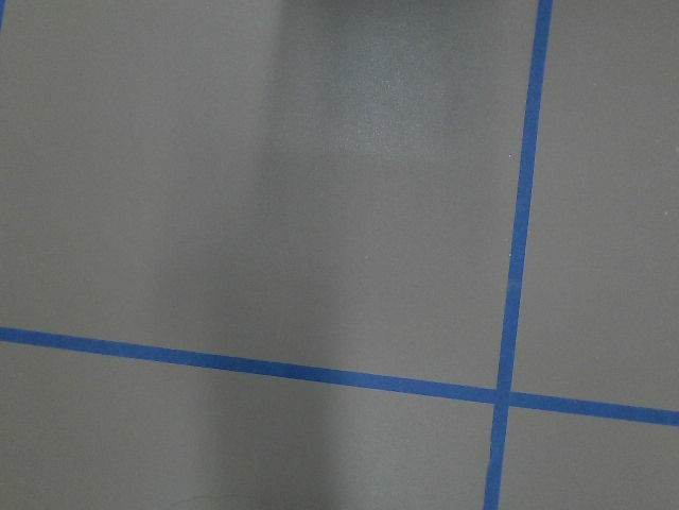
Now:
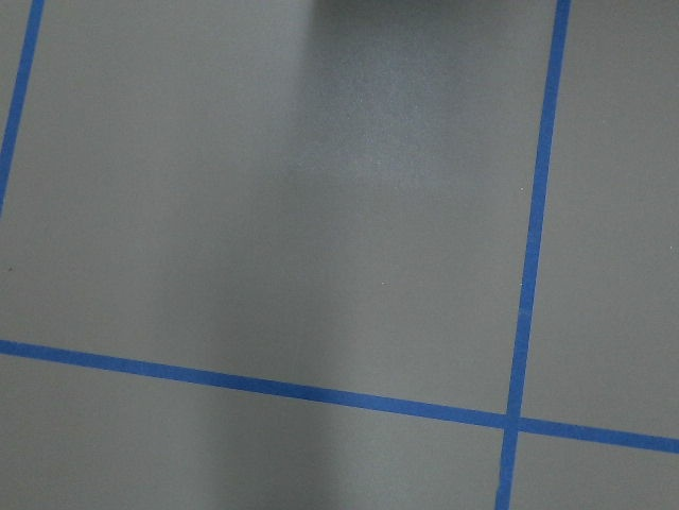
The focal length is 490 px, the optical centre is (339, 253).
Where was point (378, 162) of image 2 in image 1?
[360, 132]
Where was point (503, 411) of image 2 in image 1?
[493, 386]
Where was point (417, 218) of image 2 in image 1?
[401, 189]
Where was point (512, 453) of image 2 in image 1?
[504, 428]
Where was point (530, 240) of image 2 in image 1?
[519, 210]
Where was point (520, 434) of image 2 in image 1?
[511, 408]
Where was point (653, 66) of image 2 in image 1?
[645, 25]
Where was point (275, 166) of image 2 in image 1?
[253, 139]
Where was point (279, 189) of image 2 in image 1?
[258, 163]
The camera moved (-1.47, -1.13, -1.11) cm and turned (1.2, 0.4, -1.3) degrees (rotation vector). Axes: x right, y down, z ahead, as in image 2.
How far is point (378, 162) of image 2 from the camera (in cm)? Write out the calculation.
In image 1: (360, 132)
Lens distortion: small
Corrected for the turn = (360, 132) rotated by (-1.2, -0.4, 1.3) degrees = (359, 143)
Parallax in x = 359 - 378 = -19 px
Pixels from centre = 359 - 339 = 20 px
Depth = (focal length · move right - pixels from centre · move ahead) / parallax = (490 · (-1.47) - 20 · (-1.11)) / (-19) = (-720.3 - (-22.2)) / (-19) = -698.1 / (-19) = 36.7 cm
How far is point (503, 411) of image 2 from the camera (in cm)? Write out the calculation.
In image 1: (493, 386)
Lens distortion: small
Corrected for the turn = (493, 386) rotated by (-1.2, -0.4, 1.3) degrees = (487, 400)
Parallax in x = 487 - 503 = -16 px
Pixels from centre = 487 - 339 = 148 px
Depth = (focal length · move right - pixels from centre · move ahead) / parallax = (490 · (-1.47) - 148 · (-1.11)) / (-16) = (-720.3 - (-164.28)) / (-16) = -556.02 / (-16) = 34.8 cm
